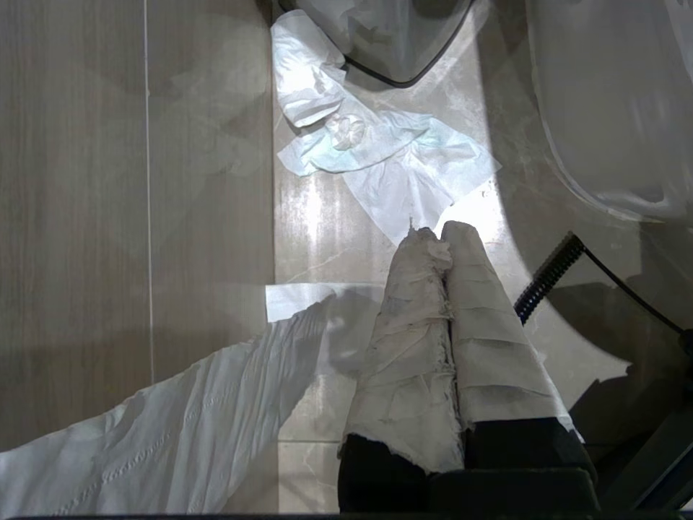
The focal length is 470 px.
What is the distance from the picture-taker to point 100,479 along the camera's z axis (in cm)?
13.1

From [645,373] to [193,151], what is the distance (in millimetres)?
556

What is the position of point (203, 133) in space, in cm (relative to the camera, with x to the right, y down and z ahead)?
(-11.8, -10.5, 40.9)

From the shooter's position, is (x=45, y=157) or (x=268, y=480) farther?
(x=268, y=480)

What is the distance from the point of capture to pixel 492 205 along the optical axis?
570 millimetres

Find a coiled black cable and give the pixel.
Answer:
(550, 277)

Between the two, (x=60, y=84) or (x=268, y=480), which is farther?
(x=268, y=480)

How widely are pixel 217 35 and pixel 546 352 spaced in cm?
49.6

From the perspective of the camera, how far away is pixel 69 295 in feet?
0.851

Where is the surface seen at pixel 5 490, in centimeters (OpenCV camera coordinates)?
(-6.9, 4.7, 10.3)

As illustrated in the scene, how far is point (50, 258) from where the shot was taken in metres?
0.246

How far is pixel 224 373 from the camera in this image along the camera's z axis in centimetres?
21.3

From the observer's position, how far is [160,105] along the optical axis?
13.48 inches

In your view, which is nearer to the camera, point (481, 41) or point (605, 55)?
point (605, 55)

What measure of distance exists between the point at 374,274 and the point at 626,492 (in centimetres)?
34.3

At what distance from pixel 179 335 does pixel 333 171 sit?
0.973ft

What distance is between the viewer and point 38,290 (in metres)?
0.239

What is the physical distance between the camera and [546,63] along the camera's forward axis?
52.4cm
